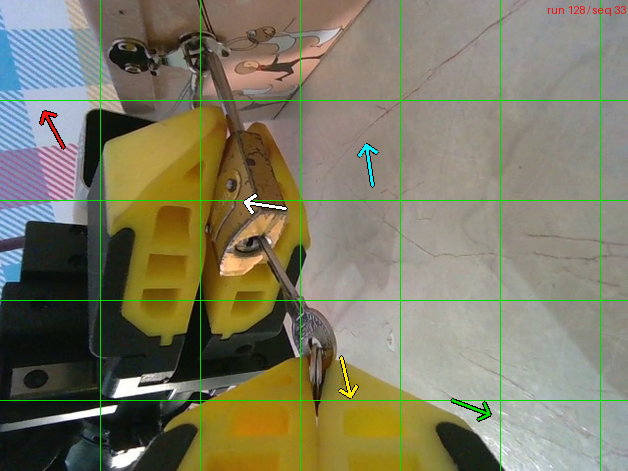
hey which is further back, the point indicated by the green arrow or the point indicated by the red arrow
the point indicated by the red arrow
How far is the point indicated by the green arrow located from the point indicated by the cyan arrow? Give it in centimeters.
9.9 centimetres
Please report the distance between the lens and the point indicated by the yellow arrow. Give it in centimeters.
7.3 centimetres
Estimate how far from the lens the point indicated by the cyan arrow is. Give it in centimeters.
14.8 centimetres
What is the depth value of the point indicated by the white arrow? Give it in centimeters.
9.0 centimetres
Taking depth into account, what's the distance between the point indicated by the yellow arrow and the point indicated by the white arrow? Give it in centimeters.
4.8 centimetres
